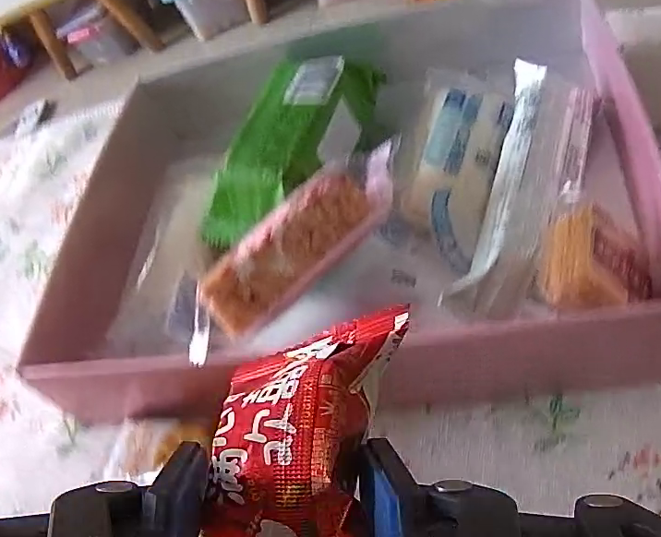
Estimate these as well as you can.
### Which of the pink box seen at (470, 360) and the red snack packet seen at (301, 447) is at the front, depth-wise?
the red snack packet

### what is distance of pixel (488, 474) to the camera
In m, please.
0.220 m

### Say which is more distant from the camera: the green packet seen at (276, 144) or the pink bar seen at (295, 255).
the green packet

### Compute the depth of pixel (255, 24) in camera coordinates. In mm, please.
1182 mm

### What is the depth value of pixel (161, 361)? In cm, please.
23.7 cm

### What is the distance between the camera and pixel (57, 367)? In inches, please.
10.0 in

